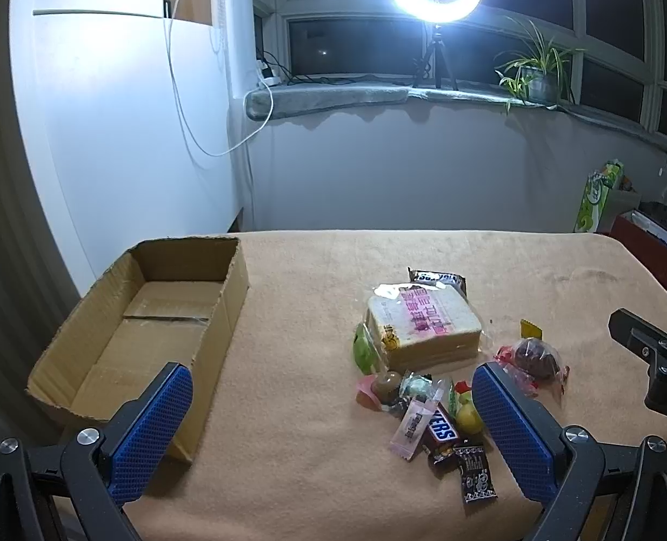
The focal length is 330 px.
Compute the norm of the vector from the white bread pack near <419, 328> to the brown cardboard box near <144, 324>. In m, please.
Measured in 3D, the distance from the white bread pack near <419, 328> to the brown cardboard box near <144, 324> is 0.304 m.
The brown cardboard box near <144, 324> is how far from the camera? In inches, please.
In this image, the depth of the brown cardboard box near <144, 324> is roughly 13.5 in.
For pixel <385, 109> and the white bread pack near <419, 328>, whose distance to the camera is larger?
Of pixel <385, 109> and the white bread pack near <419, 328>, the one farther from the camera is pixel <385, 109>.
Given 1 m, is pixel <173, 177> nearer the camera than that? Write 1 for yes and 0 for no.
1
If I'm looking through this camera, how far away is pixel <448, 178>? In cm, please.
Pixel <448, 178> sits 86.5 cm from the camera.
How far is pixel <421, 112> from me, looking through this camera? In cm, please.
The z-distance from the camera to pixel <421, 112> is 77.3 cm.
